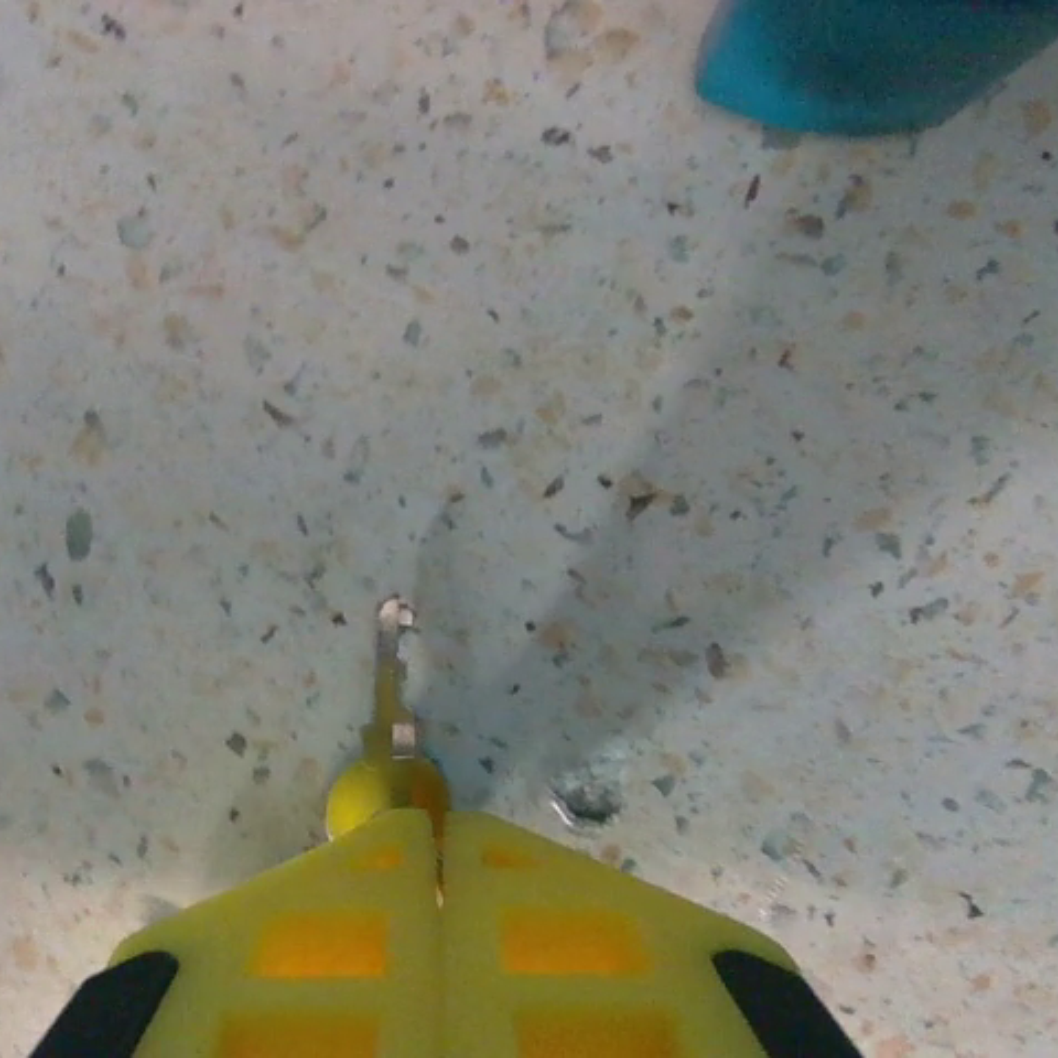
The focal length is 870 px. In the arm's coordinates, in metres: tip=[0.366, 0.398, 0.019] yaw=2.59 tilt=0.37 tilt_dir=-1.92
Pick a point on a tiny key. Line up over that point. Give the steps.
Tiny key: pixel (393, 684)
Where the gripper would land: (444, 838)
Error right in the image ~ -0.006 m
Error up in the image ~ 0.017 m
Image right, in the arm's axes = (cos(yaw), sin(yaw)) = (cos(2.59), sin(2.59)) = (-0.852, 0.524)
Image up, in the arm's axes = (-sin(yaw), cos(yaw)) = (-0.524, -0.852)
Move = error right * image right + error up * image up = -0.006 * (-0.852, 0.524) + 0.017 * (-0.524, -0.852) = (-0.004, -0.018) m
Goal = tip + move = (0.366, 0.398) + (-0.004, -0.018) = (0.362, 0.380) m
Distance to move = sqrt((-0.004)**2 + (-0.018)**2) = 0.018 m
Already lined up (within 0.02 m)? 0.018 < 0.02, so yes
